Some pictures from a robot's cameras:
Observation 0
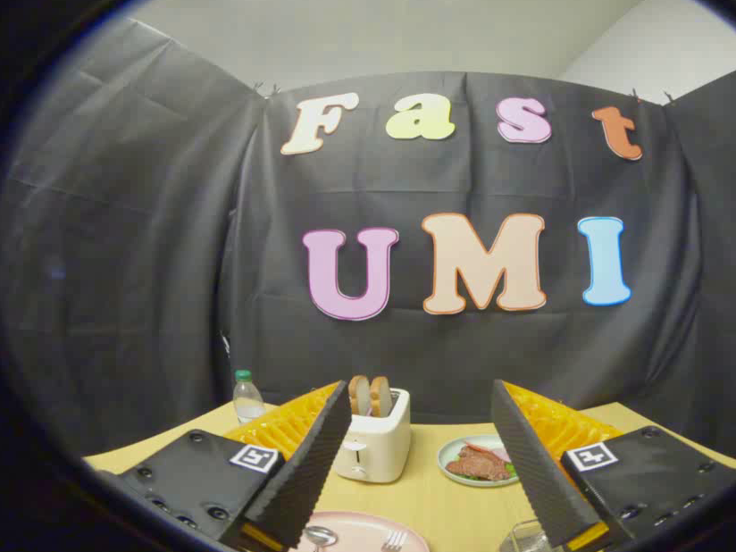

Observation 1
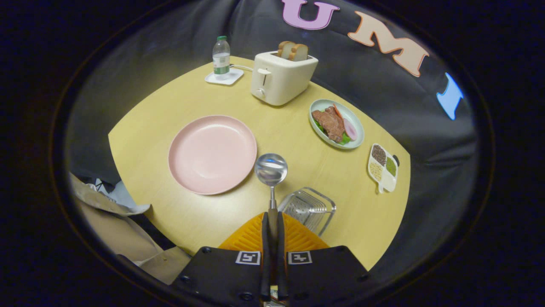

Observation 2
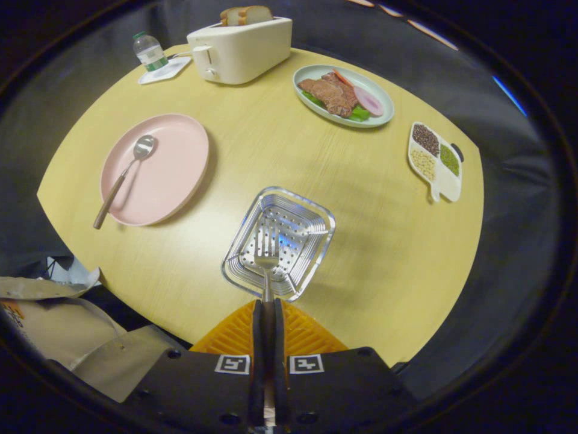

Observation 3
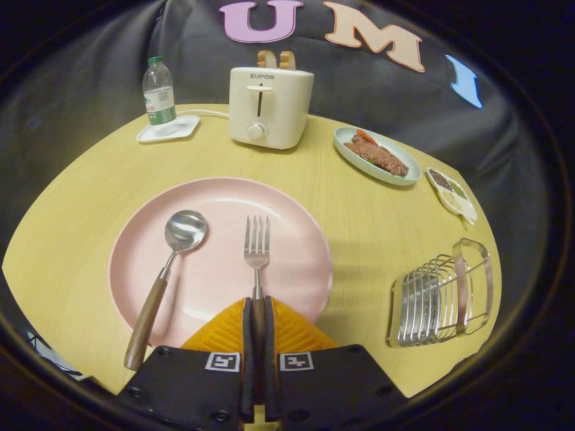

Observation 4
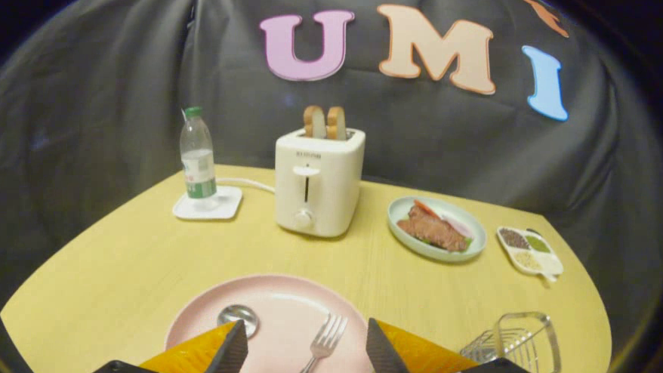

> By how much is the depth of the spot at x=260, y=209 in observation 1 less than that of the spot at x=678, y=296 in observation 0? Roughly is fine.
0.23 metres
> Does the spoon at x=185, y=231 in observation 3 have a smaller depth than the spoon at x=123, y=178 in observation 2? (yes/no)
Yes
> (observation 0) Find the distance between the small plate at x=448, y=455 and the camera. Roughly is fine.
0.48 metres
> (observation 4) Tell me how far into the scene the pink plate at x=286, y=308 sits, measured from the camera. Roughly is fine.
0.25 metres
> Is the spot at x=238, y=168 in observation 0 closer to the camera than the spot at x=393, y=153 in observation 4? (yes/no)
No
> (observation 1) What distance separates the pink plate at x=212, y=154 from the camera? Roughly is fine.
0.30 metres
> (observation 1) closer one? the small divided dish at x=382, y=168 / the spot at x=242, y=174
The spot at x=242, y=174
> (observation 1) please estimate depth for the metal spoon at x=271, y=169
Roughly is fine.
0.19 metres
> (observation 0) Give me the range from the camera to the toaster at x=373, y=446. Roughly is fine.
0.39 metres
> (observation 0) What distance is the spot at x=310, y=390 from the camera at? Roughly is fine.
0.85 metres
